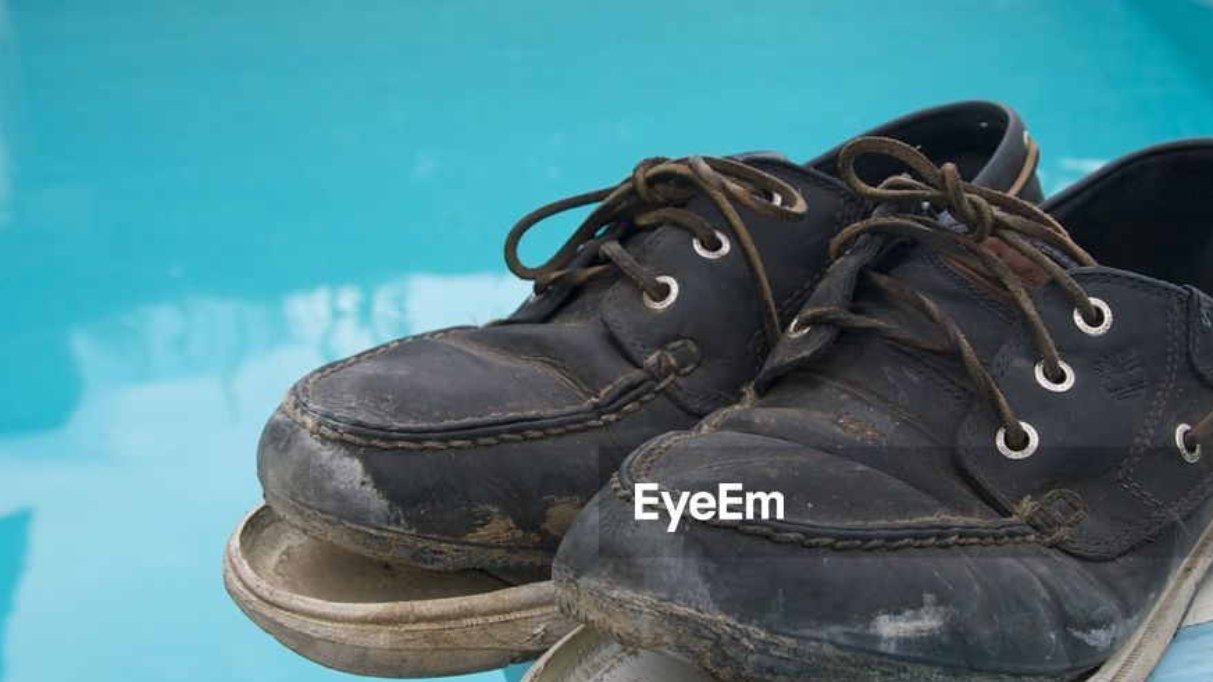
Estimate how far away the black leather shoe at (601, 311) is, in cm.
52.8
